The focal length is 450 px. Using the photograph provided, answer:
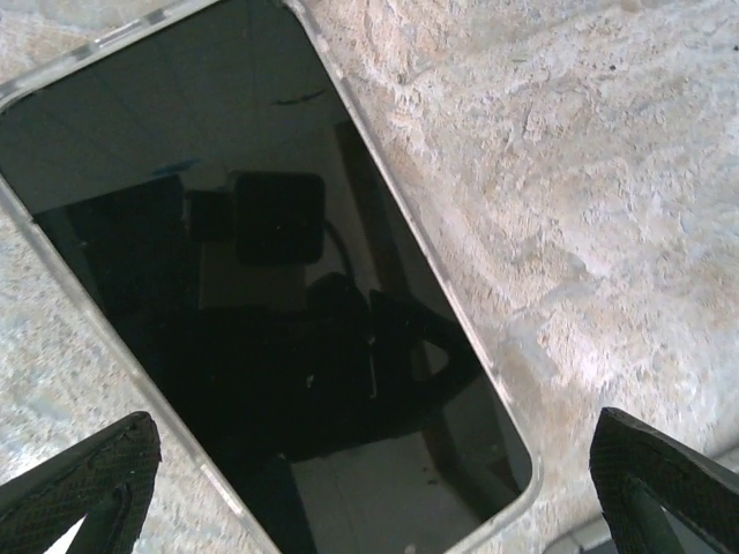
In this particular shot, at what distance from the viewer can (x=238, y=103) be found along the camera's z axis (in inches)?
3.94

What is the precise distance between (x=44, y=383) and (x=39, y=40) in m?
0.077

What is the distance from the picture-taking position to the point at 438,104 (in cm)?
11.8

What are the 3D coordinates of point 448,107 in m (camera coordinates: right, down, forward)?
(0.021, -0.045, 0.119)

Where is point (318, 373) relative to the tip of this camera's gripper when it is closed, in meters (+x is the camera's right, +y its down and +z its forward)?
(-0.014, -0.010, 0.015)

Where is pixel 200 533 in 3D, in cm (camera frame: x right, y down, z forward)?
(-4.6, 6.9, 12.2)

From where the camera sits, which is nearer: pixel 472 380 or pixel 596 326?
pixel 472 380

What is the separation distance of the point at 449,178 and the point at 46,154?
94mm

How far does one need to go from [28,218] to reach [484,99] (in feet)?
0.370

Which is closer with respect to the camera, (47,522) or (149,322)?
(47,522)

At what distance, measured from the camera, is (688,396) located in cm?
15.5

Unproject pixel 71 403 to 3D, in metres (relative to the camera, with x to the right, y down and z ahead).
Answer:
(-0.072, 0.030, 0.109)

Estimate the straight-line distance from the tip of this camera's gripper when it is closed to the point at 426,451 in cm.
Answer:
3.1

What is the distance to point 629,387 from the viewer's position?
5.83 inches

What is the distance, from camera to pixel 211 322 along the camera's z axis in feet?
0.341

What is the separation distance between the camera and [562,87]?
0.125m

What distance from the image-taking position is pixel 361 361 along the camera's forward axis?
11.3cm

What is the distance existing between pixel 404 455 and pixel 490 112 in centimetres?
9.4

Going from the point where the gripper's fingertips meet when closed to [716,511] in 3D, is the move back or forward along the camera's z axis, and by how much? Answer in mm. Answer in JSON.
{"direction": "back", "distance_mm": 34}

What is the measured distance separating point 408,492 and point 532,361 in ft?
0.176

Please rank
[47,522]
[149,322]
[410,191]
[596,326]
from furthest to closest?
[596,326], [410,191], [149,322], [47,522]

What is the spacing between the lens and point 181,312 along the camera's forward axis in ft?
0.336

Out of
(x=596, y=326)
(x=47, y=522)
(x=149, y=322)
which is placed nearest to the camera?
(x=47, y=522)

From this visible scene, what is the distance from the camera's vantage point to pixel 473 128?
12.1 centimetres

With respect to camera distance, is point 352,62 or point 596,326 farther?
point 596,326

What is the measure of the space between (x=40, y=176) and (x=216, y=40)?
0.154 feet

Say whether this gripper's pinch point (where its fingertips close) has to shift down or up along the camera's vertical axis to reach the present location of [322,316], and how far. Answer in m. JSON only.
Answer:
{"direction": "up", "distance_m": 0.024}
